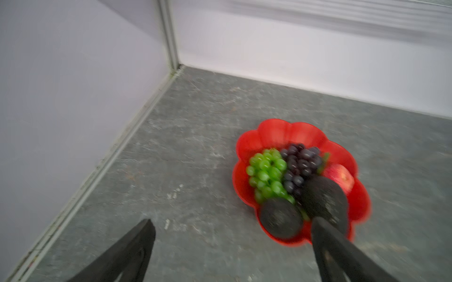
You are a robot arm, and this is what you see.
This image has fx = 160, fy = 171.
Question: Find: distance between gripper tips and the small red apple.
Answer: 28.0 cm.

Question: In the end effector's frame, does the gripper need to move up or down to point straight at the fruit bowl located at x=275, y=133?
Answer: Down.

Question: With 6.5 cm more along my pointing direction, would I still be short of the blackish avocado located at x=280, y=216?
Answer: Yes.

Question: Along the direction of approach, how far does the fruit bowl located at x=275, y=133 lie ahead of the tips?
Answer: 28.7 cm.

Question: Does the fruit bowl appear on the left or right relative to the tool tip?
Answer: Right.

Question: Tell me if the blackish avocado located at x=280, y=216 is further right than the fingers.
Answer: Yes.

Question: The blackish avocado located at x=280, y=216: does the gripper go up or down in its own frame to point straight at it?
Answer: Down.

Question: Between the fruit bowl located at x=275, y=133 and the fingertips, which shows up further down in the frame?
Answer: The fingertips.

